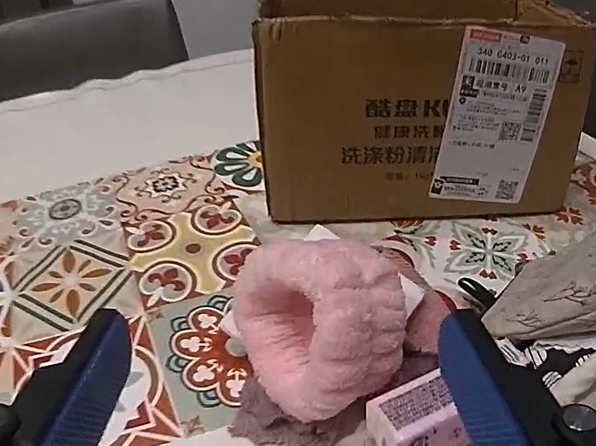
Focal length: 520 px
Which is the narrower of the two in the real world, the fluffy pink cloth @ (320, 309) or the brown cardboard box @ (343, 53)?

fluffy pink cloth

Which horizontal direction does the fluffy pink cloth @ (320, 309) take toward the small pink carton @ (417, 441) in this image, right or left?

right

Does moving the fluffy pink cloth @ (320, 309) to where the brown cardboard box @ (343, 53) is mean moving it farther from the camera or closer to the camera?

farther

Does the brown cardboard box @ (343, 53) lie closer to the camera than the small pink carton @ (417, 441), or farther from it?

farther

